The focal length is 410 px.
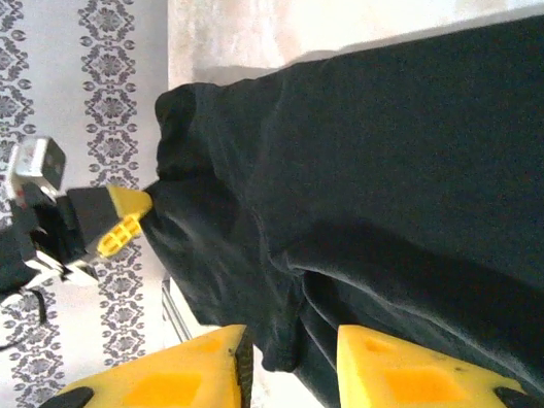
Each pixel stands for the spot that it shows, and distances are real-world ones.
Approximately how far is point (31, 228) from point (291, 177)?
208 millimetres

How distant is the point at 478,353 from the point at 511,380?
0.106 meters

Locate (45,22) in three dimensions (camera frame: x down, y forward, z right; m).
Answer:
(-0.236, 0.529, -0.294)

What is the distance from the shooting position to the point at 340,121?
232 mm

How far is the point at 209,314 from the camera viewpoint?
394mm

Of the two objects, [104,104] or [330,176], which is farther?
[104,104]

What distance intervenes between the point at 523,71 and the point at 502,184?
42 mm

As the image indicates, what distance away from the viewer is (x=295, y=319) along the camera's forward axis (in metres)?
0.275

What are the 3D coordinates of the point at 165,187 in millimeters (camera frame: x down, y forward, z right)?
(-16, 384, -99)

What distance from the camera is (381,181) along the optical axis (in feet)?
0.681

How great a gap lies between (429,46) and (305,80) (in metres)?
0.097

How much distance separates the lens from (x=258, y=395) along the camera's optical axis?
0.397 metres

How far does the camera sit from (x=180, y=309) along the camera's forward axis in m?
0.634

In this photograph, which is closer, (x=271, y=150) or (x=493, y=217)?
(x=493, y=217)

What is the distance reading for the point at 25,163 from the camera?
0.371 metres

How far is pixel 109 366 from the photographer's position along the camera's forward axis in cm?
74.2

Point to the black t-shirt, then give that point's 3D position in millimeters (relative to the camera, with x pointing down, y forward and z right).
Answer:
[426,145], at (-27, 181, 70)

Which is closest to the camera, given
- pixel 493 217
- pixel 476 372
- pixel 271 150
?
pixel 476 372
